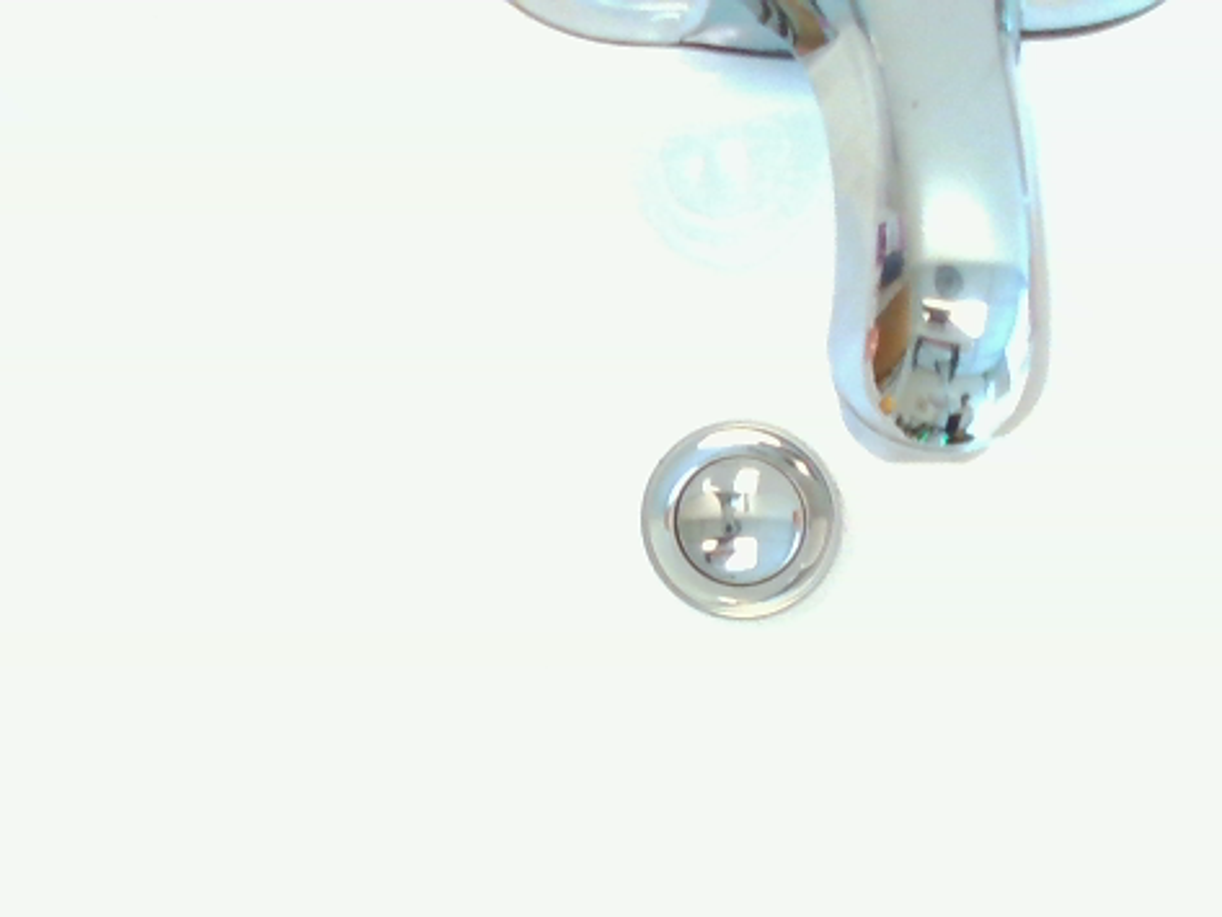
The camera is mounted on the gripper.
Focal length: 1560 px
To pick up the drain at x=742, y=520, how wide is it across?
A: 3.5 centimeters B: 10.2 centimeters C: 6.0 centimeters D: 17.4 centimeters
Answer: C
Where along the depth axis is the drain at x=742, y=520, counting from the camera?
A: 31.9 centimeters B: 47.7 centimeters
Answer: B
